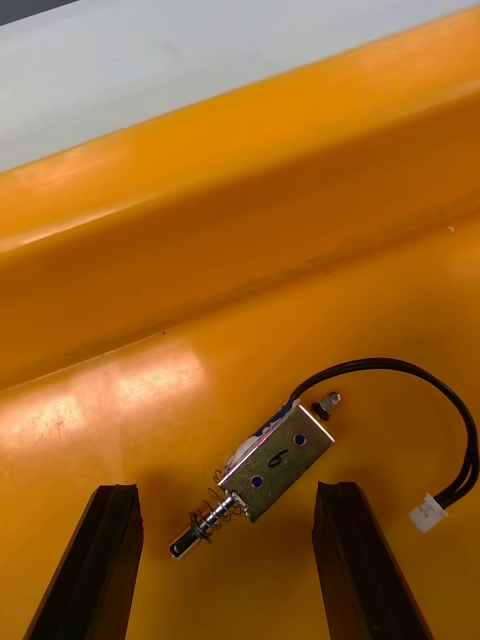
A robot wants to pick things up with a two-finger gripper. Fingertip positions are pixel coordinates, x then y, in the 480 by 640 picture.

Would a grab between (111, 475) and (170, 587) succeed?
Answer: No

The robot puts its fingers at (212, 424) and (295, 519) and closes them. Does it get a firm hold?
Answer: Yes

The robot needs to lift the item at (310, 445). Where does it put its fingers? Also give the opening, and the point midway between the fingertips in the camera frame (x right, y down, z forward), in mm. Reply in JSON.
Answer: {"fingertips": [[209, 417], [302, 524]], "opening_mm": 39, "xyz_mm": [7, 46, 112]}

